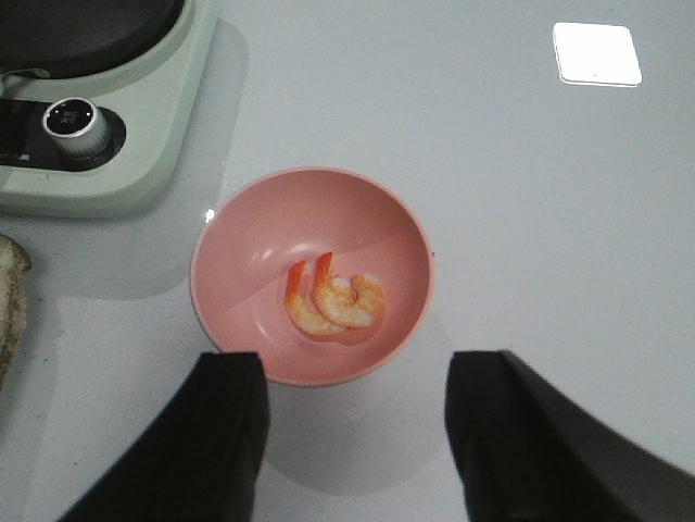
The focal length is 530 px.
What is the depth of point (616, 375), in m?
0.334
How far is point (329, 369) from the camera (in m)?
0.318
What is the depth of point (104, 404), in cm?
32.1
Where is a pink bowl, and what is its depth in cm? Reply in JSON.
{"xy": [298, 214], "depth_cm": 34.9}
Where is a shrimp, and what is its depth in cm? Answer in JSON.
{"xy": [361, 310], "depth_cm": 33.0}
